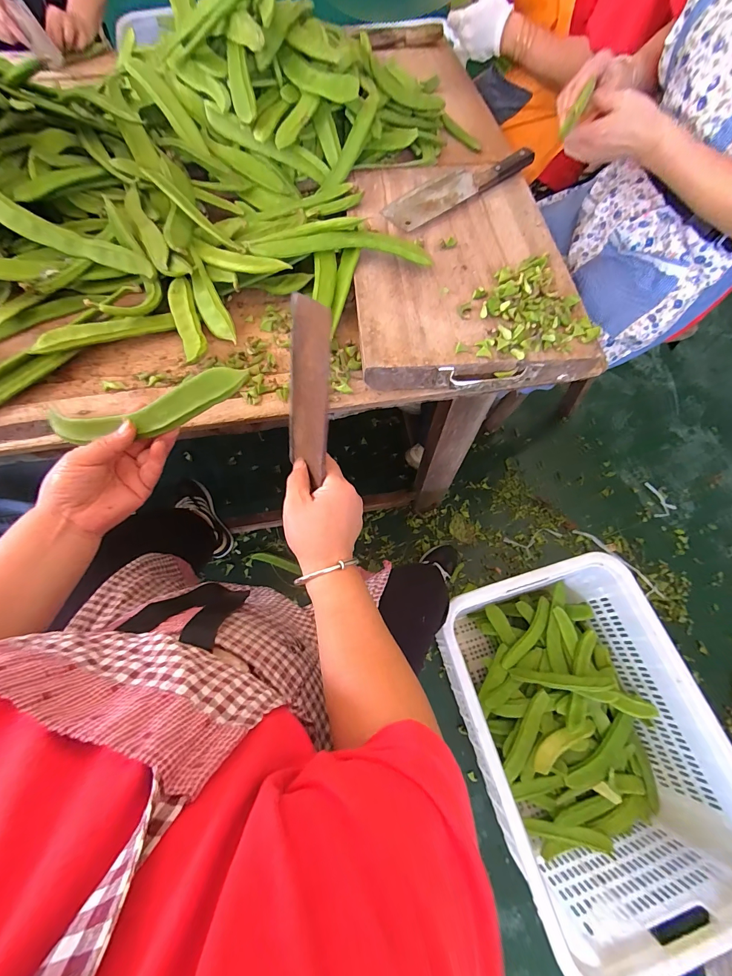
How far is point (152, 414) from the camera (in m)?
0.339
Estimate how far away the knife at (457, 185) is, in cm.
61.1
